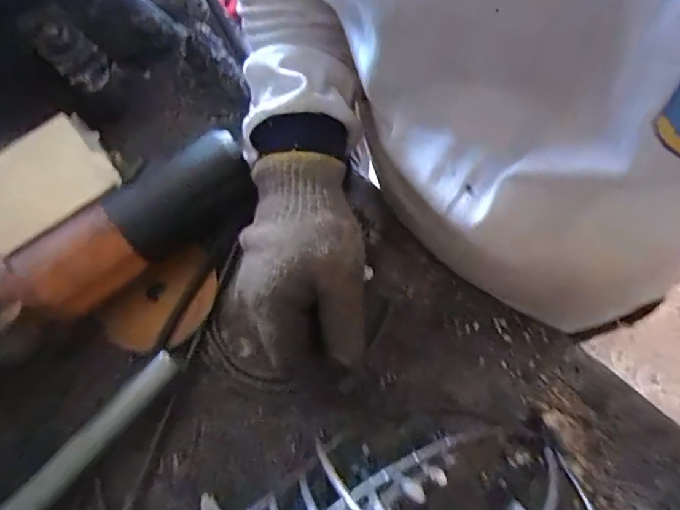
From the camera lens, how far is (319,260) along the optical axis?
0.275 meters

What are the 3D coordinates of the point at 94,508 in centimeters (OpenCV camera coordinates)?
(-17.1, 17.7, 32.5)

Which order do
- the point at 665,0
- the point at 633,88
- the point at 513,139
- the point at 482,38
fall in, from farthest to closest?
1. the point at 513,139
2. the point at 482,38
3. the point at 633,88
4. the point at 665,0

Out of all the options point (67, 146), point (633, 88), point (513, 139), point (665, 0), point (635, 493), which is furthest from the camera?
point (67, 146)

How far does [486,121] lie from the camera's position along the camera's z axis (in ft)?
0.774

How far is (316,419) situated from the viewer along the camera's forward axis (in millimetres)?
340

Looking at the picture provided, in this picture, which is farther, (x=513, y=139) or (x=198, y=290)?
(x=198, y=290)

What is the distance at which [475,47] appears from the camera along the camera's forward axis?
210 mm

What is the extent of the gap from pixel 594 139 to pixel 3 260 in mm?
362

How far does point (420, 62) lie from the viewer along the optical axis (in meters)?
0.234

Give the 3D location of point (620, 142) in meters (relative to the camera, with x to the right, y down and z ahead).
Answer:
(0.115, -0.046, 0.184)

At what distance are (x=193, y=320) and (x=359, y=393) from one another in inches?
5.50

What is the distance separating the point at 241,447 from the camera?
341mm

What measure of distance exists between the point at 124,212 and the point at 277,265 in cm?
13.4

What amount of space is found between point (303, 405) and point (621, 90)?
281 mm

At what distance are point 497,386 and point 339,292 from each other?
6.14 inches

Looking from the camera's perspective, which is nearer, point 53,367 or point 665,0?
point 665,0

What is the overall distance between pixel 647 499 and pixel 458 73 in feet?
1.029

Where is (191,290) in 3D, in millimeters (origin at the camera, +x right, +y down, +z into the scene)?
(-117, 28, 364)

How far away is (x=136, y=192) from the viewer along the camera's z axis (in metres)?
0.341

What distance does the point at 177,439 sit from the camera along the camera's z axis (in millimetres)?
341

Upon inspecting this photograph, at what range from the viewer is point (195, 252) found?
0.362m
